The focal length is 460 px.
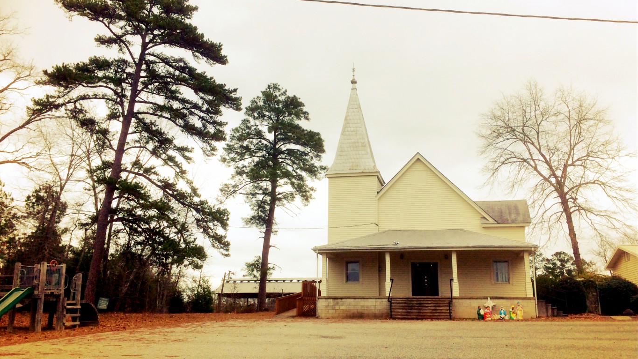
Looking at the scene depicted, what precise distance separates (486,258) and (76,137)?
21992 millimetres

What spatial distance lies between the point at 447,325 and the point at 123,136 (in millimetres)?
13520

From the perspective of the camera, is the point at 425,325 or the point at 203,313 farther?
the point at 203,313

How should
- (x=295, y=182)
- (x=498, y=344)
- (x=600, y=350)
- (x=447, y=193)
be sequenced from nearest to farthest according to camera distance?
(x=600, y=350) → (x=498, y=344) → (x=447, y=193) → (x=295, y=182)

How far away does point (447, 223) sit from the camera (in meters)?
21.9

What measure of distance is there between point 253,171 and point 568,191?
54.5ft

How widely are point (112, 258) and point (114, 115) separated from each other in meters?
10.8

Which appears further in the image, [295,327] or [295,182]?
[295,182]

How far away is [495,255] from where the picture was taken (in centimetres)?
2080

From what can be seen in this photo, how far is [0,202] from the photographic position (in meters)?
20.6

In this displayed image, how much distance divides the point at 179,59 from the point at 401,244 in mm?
11939

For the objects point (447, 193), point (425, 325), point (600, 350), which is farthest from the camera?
point (447, 193)

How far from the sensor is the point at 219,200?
25403 millimetres

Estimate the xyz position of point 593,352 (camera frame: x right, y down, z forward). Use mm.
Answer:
(3306, 2085, 5509)

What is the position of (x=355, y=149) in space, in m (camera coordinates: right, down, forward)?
(1.92, -1.60, 24.28)

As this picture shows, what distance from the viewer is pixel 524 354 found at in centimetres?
724

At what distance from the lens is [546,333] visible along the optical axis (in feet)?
32.1

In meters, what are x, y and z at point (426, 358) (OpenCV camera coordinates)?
(1.74, 2.89, 7.38)

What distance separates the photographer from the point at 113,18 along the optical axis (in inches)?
681

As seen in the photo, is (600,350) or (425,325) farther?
(425,325)

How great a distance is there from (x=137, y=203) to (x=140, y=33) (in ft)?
22.2

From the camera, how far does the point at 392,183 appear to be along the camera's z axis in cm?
2267

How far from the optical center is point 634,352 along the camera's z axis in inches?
102
